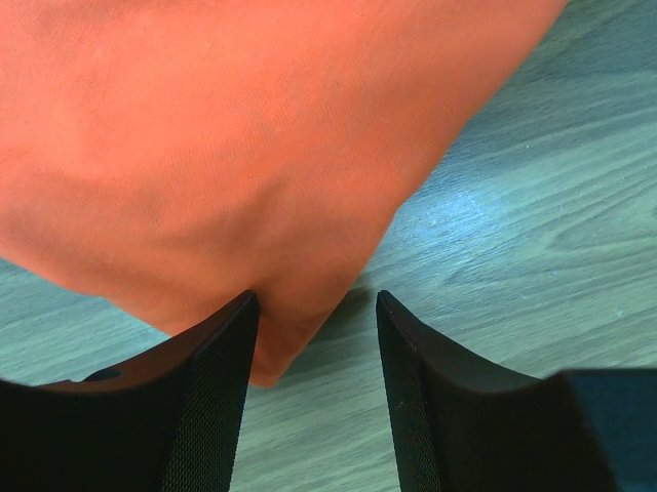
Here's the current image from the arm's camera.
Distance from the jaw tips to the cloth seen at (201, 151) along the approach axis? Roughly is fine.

About 3 cm.

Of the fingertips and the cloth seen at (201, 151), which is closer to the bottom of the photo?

The fingertips.

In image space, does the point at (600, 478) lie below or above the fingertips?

Below.

